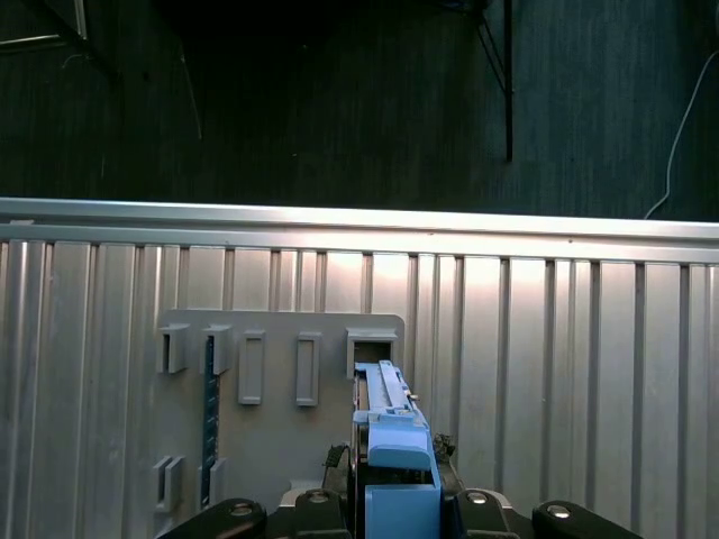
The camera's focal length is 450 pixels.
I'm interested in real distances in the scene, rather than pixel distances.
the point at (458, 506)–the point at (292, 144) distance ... 1.185 m
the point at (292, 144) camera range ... 1.199 m
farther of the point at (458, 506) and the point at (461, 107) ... the point at (461, 107)
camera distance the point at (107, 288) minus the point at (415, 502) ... 0.263 m
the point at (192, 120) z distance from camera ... 1.209 m
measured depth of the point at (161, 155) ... 1.207 m
